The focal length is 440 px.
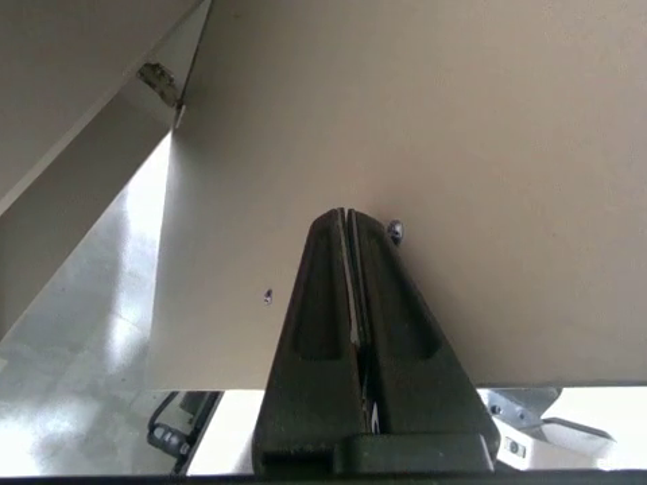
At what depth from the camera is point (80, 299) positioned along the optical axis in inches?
25.73

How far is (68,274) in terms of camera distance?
26.17 inches

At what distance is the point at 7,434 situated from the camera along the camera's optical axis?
567mm

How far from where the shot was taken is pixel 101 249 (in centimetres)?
68.6

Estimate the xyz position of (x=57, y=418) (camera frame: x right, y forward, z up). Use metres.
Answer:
(-0.374, 0.601, -0.247)

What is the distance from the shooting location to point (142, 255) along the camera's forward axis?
2.358 feet

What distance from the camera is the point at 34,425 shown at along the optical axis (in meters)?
0.585

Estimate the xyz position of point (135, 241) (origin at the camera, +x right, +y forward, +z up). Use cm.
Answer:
(-31.0, 71.8, 0.1)

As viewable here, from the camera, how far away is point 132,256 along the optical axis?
27.98 inches

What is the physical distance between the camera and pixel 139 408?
66.3 centimetres

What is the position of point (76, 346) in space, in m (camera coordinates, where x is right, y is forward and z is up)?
(-0.365, 0.636, -0.154)

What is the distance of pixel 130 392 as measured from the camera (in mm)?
661
